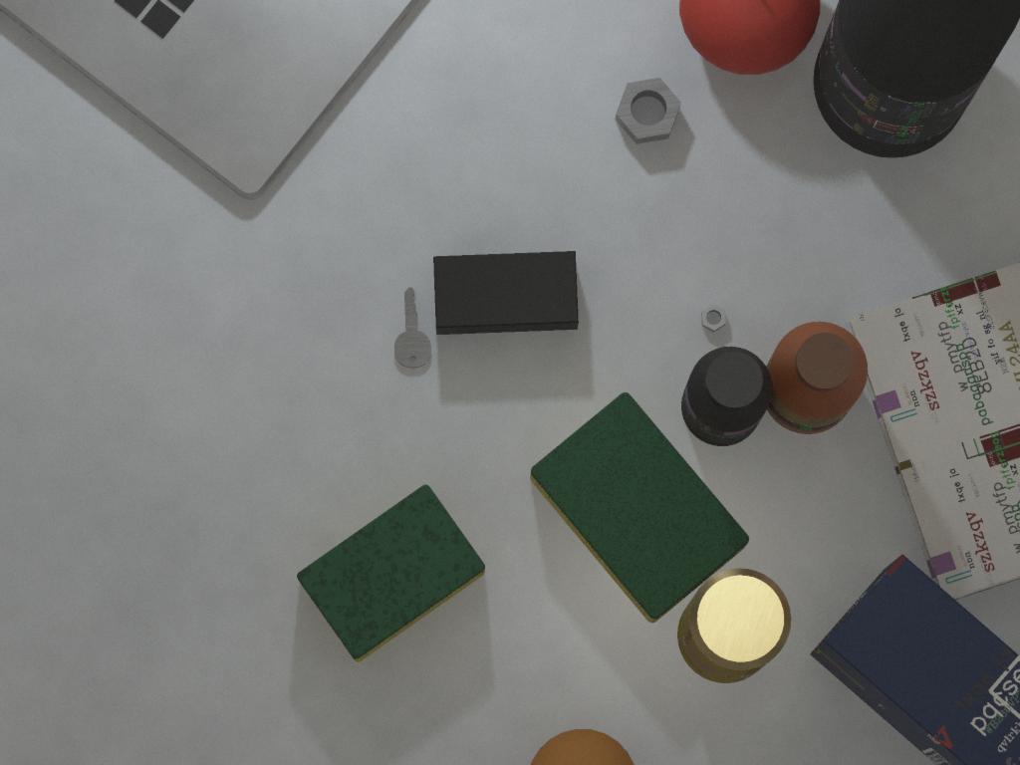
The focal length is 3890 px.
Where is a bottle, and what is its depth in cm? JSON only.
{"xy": [726, 395], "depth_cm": 205.1}
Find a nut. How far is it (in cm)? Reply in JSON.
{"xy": [657, 93], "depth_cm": 217.1}
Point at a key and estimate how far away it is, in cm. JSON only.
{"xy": [411, 338], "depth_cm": 216.5}
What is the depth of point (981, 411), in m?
2.14
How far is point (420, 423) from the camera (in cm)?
216.2
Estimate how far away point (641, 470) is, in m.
2.12
